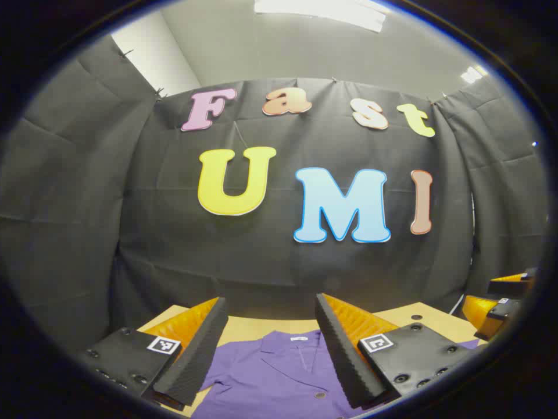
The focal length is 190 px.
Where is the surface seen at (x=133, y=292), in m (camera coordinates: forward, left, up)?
(0.697, 0.806, -0.522)

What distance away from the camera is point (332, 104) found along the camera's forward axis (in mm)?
816

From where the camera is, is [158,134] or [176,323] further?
[158,134]

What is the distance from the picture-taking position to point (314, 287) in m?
0.68

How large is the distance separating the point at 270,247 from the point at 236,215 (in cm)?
19.8

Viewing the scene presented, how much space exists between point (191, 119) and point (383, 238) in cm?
122.4

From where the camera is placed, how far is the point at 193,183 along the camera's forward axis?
2.547 feet

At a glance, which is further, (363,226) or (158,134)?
(158,134)

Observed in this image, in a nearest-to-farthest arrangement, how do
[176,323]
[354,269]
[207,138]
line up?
[176,323], [354,269], [207,138]

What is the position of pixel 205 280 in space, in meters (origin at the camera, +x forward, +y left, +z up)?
(0.689, 0.310, -0.342)

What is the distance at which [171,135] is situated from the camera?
0.84m

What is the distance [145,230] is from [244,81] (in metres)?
1.15

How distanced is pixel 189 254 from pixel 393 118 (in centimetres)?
130.4

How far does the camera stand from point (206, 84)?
1677mm

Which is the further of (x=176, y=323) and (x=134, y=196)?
(x=134, y=196)

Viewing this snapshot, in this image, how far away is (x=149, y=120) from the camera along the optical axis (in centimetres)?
89.5

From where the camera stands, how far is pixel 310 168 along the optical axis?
739 mm

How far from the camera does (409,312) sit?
22.06 inches

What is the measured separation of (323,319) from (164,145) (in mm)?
1103

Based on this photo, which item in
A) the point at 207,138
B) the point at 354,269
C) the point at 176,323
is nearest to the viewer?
the point at 176,323

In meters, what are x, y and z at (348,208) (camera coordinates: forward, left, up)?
(0.699, -0.275, 0.008)

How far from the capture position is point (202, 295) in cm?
68.3

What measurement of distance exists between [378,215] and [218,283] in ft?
2.43
